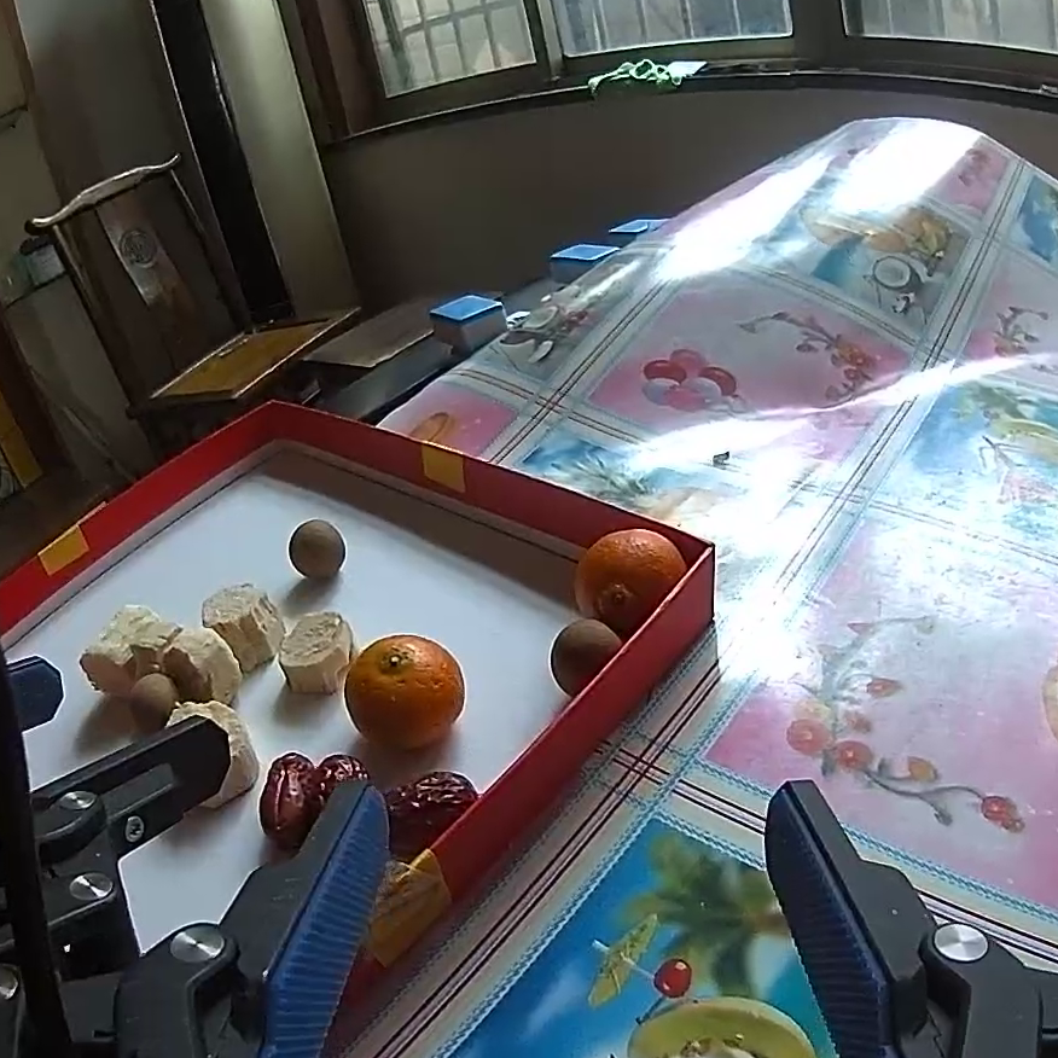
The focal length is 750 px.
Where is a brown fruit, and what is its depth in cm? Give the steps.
Pixel: (582, 646)
Edges: (553, 677), (606, 625)
Apparent size = sqrt((606 - 553)^2 + (677 - 625)^2) = 74 px
Physical size: about 2.1 cm
Distance from the camera = focal length * physical size / apparent size = 750 * 2.1 / 74 = 21.3 cm
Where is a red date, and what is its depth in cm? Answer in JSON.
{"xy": [422, 809], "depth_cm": 17.7}
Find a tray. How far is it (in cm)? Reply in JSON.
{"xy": [461, 548], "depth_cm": 28.0}
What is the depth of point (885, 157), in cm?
43.7
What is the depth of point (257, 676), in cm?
23.8
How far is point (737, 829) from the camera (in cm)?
18.2
